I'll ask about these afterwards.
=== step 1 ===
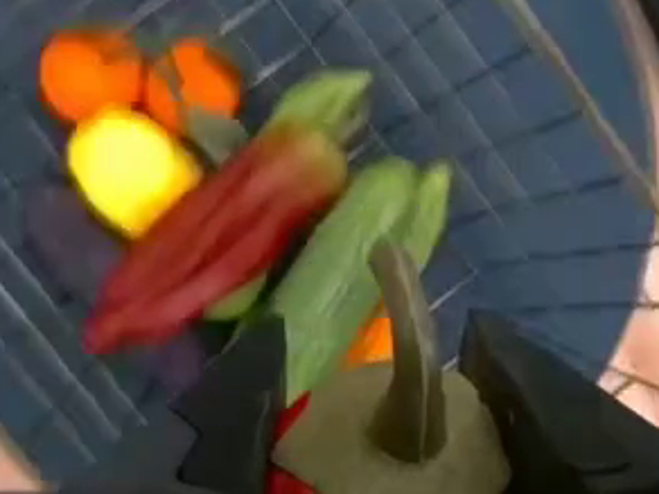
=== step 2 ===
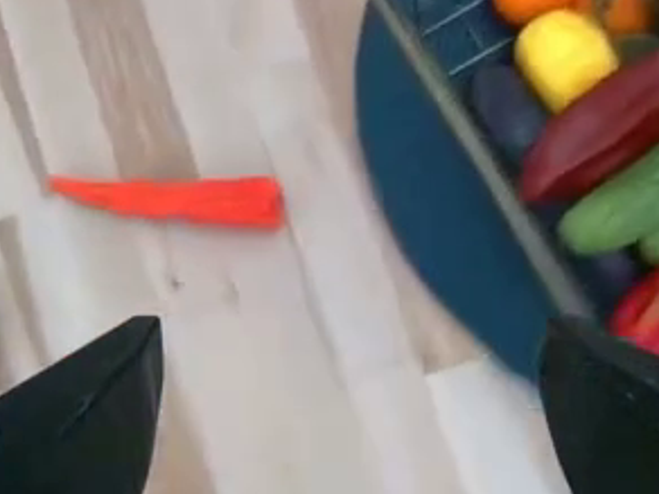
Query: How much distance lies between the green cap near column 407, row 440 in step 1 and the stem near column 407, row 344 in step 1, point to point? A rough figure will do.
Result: 1 cm
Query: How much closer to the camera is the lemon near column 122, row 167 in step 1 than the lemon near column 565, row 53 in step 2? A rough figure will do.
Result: 7 cm
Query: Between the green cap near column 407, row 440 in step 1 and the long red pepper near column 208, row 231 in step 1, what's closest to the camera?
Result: the green cap
